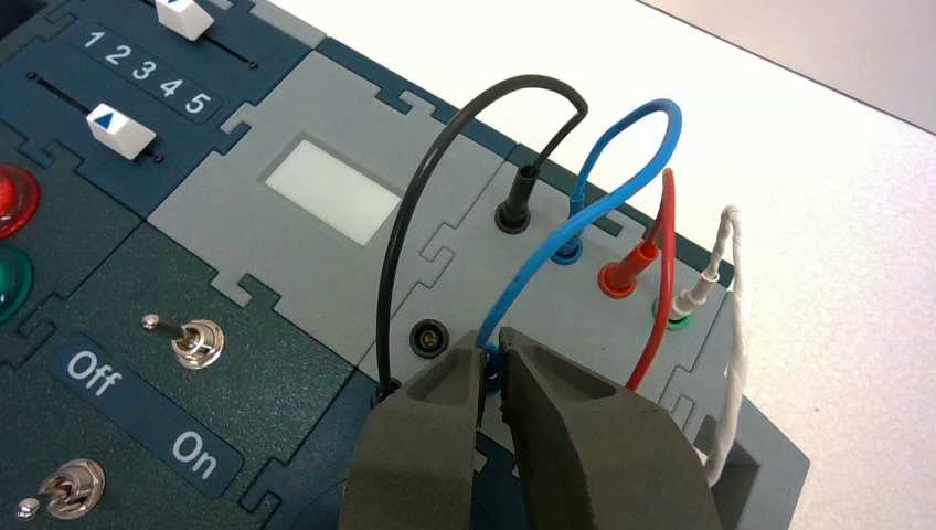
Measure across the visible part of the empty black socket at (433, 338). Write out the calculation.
True size ≈ 1.3 cm
Opposite edges: (410, 338), (448, 338)
Size in the image = 448 − 410 = 38 px
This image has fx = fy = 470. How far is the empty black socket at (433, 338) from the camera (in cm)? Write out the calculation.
Depth = focal length × true size / size in the image = 470 × 1.3 / 38 = 16.1 cm
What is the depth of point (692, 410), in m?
0.161
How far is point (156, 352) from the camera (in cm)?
15.9
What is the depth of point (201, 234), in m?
0.173
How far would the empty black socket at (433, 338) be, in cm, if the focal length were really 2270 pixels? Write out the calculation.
Depth = focal length × true size / size in the image = 2270 × 1.3 / 38 = 77.7 cm
